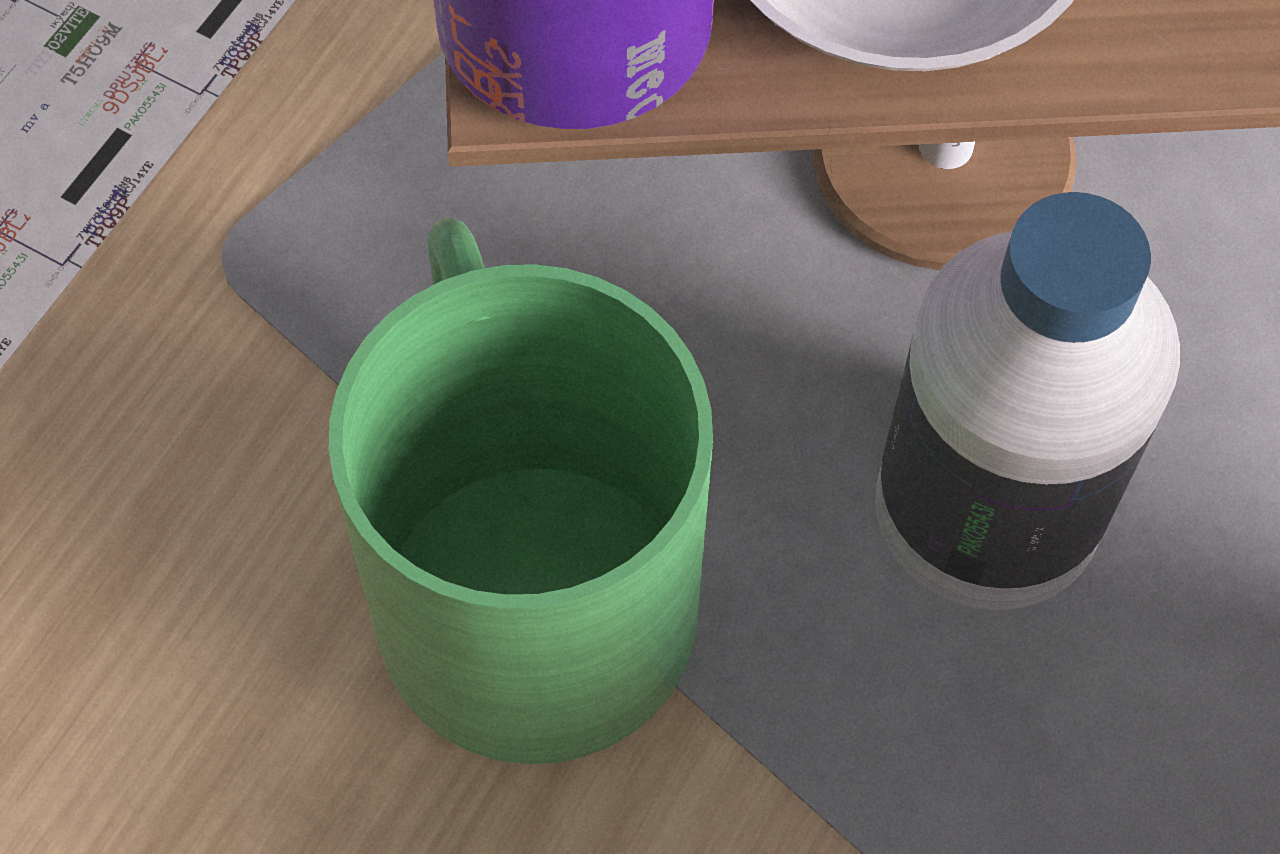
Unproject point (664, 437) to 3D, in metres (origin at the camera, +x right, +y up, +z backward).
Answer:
(0.006, -0.003, -0.525)

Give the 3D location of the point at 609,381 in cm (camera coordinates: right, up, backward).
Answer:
(-0.7, 1.1, -52.6)

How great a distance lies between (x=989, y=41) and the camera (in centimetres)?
51.6

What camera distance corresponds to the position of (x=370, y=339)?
0.484 metres

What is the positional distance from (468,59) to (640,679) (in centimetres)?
15.1

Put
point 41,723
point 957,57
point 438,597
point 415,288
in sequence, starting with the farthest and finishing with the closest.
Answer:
point 415,288 > point 41,723 > point 957,57 > point 438,597

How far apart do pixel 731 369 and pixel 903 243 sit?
0.060m

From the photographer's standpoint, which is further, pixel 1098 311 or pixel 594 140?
pixel 594 140

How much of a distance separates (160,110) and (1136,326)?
1.100 m

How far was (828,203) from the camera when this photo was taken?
2.034 feet

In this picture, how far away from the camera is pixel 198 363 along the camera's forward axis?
0.601m

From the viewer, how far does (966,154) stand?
0.616m

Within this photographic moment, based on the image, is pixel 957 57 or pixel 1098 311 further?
pixel 957 57

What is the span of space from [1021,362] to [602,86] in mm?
113

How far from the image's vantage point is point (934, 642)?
564mm

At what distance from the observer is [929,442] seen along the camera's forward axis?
51.2cm

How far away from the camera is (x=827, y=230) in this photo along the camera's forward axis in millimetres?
620

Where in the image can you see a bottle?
[1026,404]
